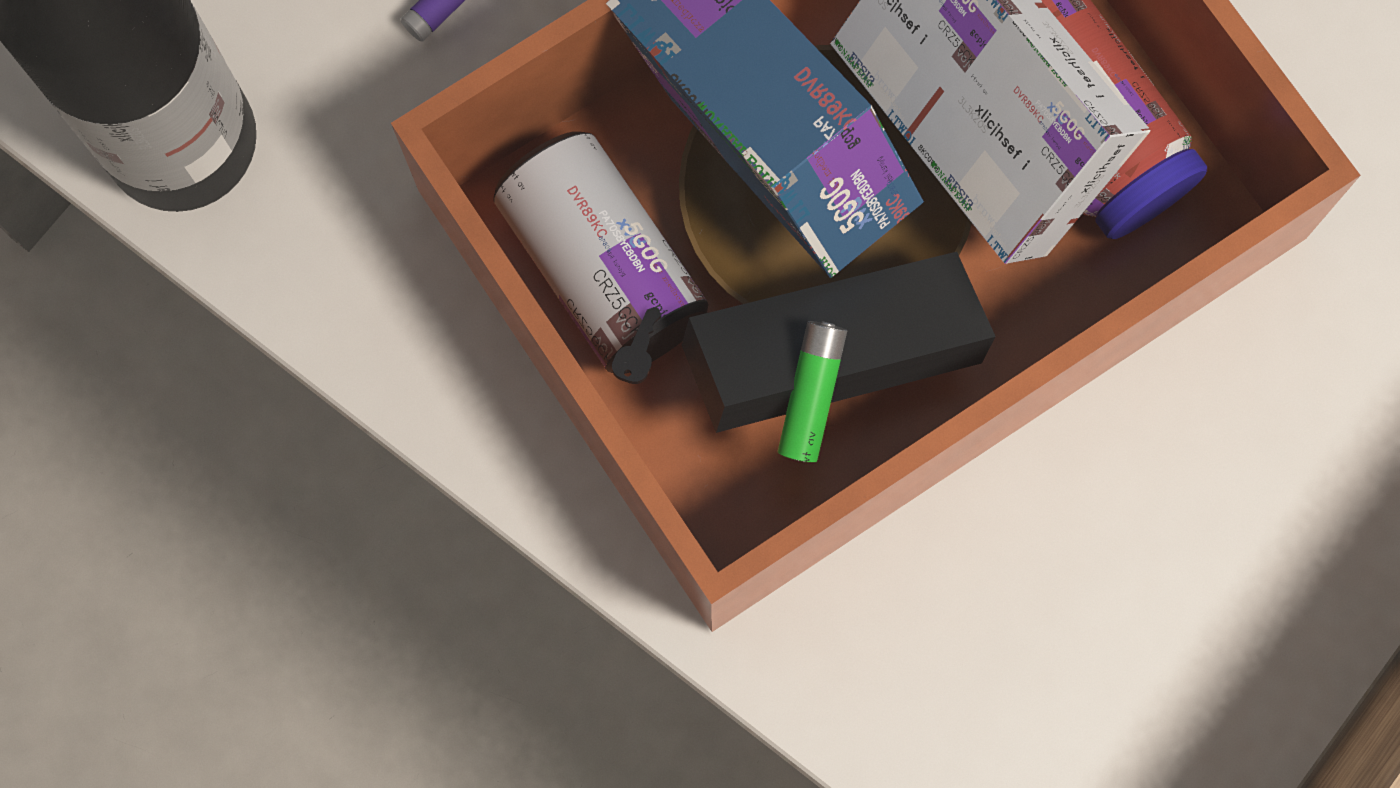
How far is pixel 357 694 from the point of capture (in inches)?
79.85

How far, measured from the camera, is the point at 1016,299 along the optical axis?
1367 millimetres

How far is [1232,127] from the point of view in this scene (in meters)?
1.346

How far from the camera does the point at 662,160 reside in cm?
138.6

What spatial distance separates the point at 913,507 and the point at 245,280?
39.4 cm

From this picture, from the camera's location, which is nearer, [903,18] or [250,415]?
[903,18]

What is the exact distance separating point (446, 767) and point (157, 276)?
1.608 ft

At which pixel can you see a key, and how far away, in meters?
[636,352], 1.285 meters

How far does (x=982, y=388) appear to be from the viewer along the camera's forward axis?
1357mm

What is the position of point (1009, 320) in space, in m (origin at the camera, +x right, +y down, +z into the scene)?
(0.172, -0.041, 1.365)

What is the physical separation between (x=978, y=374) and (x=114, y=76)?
49.3 centimetres

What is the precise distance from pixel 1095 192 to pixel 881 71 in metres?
0.137

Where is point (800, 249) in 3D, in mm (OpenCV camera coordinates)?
(56, -81, 1370)

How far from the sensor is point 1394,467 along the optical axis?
1349 millimetres

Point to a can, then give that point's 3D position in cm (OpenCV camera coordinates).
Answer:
(597, 246), at (-5.5, -7.9, 130.7)

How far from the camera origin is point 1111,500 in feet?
4.416

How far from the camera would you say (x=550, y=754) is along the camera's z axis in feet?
6.617

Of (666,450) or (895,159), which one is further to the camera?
(666,450)
